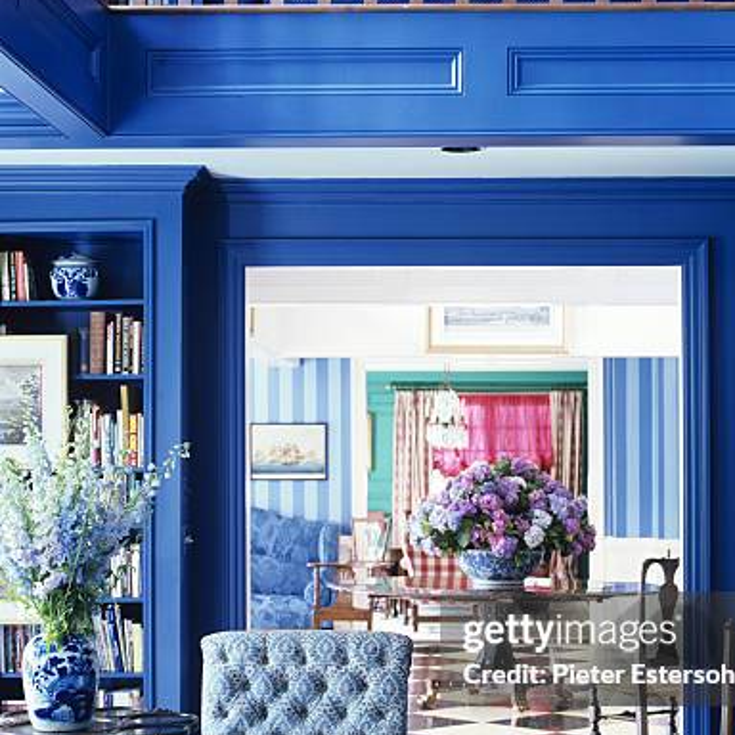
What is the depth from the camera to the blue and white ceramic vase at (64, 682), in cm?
502.3
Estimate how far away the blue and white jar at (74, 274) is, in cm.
717.2
